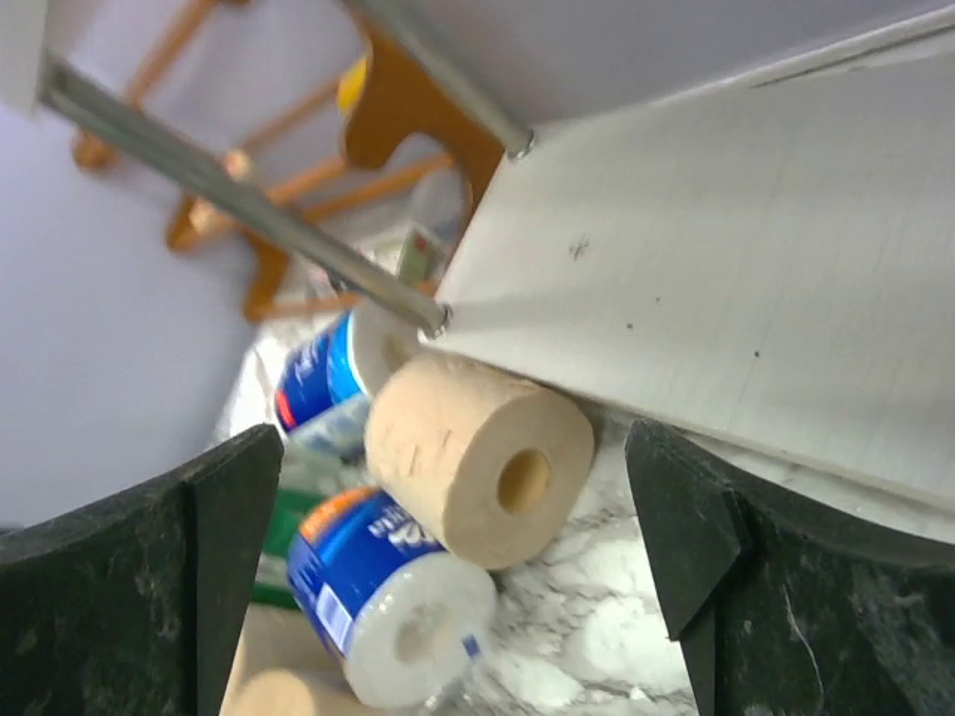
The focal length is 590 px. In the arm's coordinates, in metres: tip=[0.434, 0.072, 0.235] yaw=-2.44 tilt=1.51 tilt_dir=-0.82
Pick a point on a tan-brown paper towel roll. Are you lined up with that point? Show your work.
Tan-brown paper towel roll: at (475, 448)
Spot straight below the gripper: (699, 560)
Offset right in the image ≈ -0.098 m
Offset up in the image ≈ 0.076 m
Image right, in the arm's axes = (cos(yaw), sin(yaw)) = (cos(-2.44), sin(-2.44)) = (-0.764, -0.645)
Image up, in the arm's axes = (-sin(yaw), cos(yaw)) = (0.645, -0.764)
Move = offset right × image right + offset up × image up = -0.098 × (-0.764, -0.645) + 0.076 × (0.645, -0.764) = (0.124, 0.005) m
Goal = tip + move = (0.434, 0.072) + (0.124, 0.005) = (0.558, 0.077) m
Length of the move = √(0.124² + 0.005²) = 0.124 m
Lined up (within 0.02 m)? 0.124 ≥ 0.02, so no
